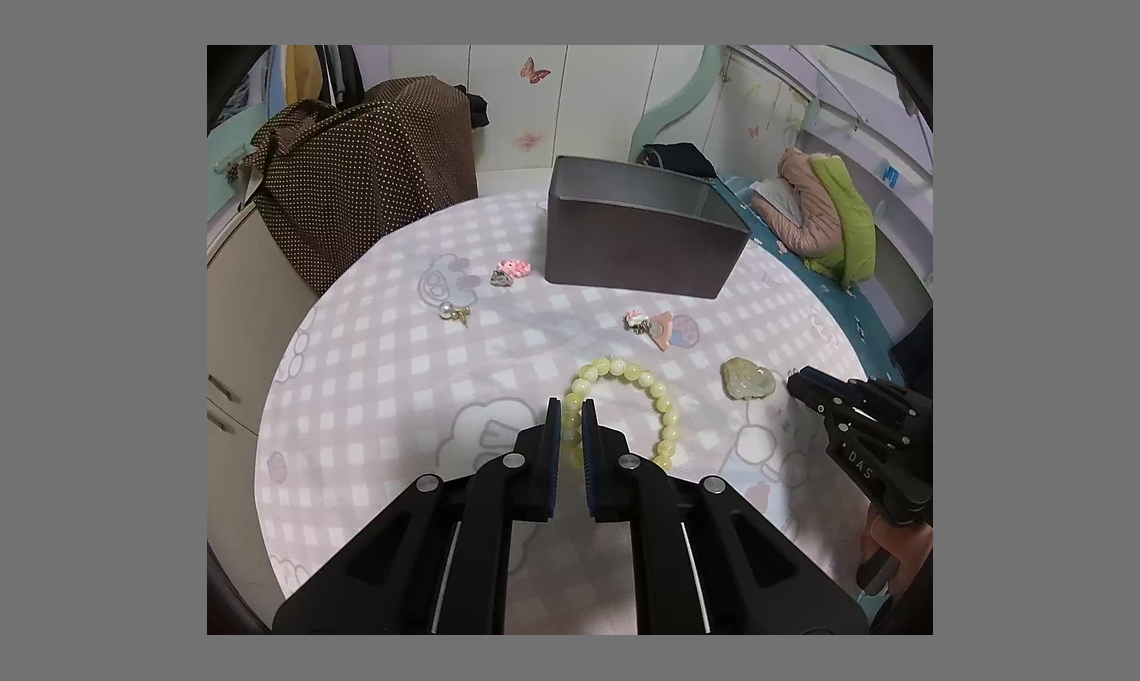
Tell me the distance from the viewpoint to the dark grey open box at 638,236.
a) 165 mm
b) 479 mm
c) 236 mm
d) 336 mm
a) 165 mm
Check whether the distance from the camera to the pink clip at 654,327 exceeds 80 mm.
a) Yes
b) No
a) Yes
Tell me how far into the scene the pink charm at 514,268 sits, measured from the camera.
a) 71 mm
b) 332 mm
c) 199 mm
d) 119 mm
c) 199 mm
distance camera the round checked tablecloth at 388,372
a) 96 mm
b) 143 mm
b) 143 mm
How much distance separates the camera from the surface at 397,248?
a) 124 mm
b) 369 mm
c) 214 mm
c) 214 mm
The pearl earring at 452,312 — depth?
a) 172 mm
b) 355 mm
a) 172 mm
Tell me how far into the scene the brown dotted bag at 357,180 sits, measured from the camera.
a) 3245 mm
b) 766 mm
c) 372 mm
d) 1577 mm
c) 372 mm
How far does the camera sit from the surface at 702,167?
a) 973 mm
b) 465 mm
a) 973 mm
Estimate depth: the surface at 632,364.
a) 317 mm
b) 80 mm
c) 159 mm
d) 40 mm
c) 159 mm
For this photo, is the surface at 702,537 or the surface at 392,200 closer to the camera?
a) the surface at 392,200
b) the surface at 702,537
b) the surface at 702,537
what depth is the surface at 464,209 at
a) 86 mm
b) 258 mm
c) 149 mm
b) 258 mm
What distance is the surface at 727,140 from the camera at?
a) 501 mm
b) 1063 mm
b) 1063 mm
